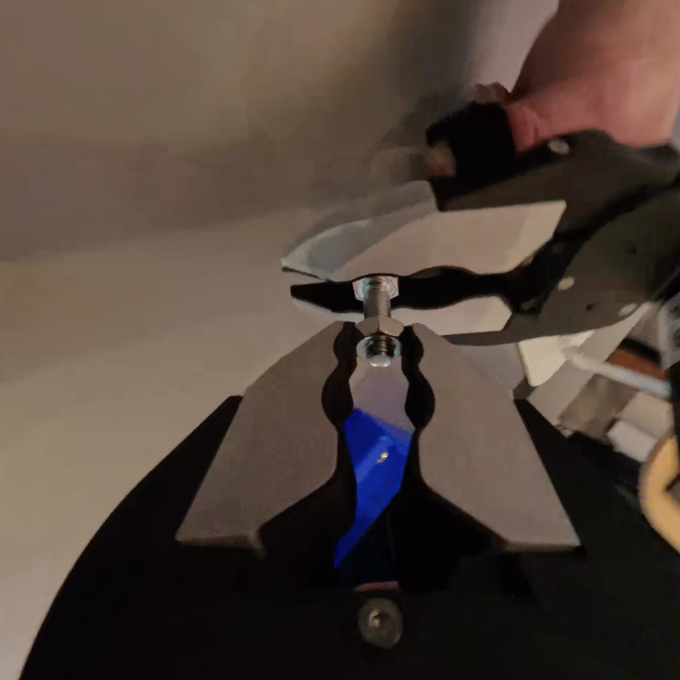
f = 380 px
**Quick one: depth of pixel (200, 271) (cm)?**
19.3 centimetres

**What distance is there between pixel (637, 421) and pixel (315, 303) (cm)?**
420.4 centimetres

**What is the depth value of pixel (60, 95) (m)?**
0.146 metres

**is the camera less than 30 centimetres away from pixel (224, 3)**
yes

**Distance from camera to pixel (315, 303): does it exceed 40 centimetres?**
no

